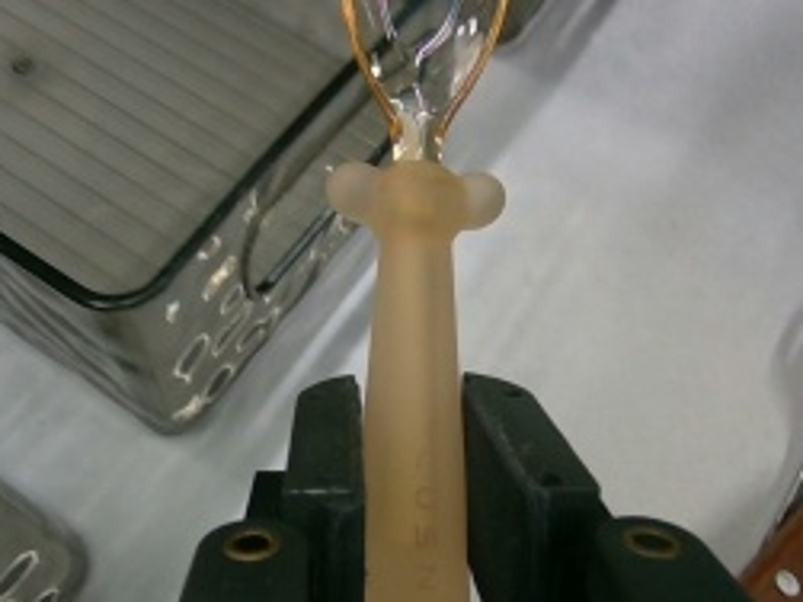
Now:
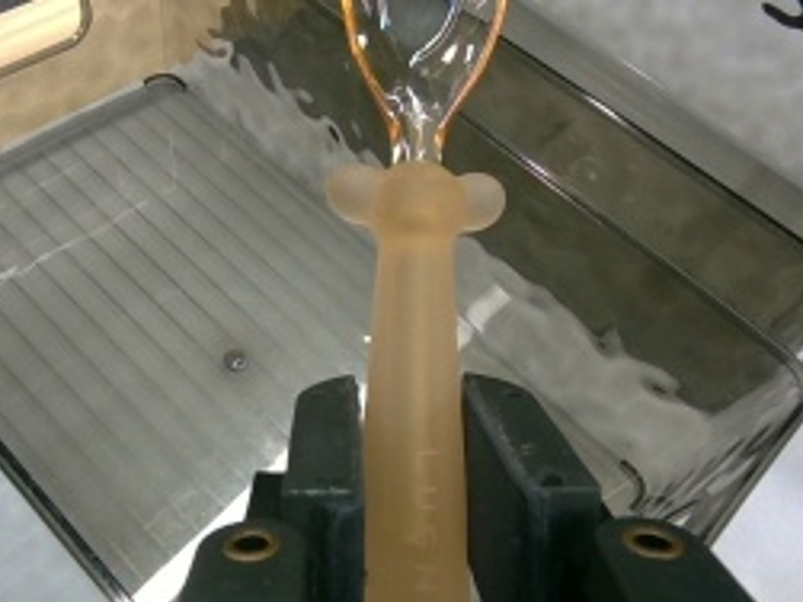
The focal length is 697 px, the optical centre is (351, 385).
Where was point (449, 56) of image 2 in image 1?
moved
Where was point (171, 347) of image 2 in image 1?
out of view
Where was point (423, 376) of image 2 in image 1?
moved
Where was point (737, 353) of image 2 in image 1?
out of view
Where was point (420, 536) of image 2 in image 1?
moved
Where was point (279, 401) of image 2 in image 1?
[75, 96]
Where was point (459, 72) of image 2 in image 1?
moved
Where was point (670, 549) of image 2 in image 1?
on the gripper
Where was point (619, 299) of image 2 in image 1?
out of view
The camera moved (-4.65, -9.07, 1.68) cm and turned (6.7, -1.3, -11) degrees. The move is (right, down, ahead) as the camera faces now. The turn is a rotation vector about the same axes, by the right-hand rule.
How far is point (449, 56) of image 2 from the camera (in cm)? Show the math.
Match in image 1: it moved, so can't triangulate
Depth ≈ 9.3 cm
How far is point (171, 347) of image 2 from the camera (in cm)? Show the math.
Match in image 1: out of view, so can't triangulate
Depth ≈ 23.3 cm
